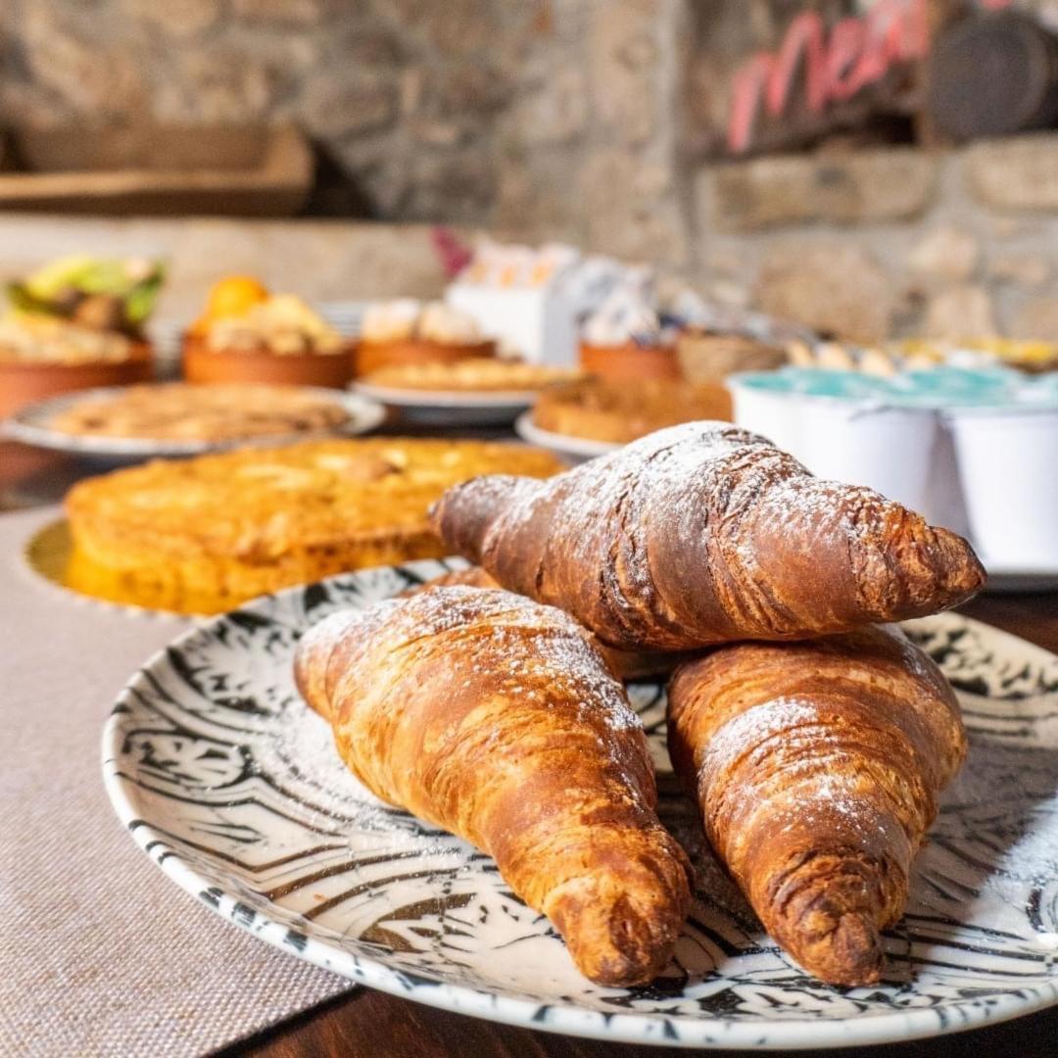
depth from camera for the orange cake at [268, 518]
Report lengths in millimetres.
716 millimetres
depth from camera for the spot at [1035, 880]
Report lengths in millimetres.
492 millimetres
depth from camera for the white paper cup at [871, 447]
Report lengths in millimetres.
661 millimetres
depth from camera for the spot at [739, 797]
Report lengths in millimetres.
480 millimetres
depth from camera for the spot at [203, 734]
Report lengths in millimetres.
544 millimetres
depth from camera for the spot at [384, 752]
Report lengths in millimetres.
503 millimetres
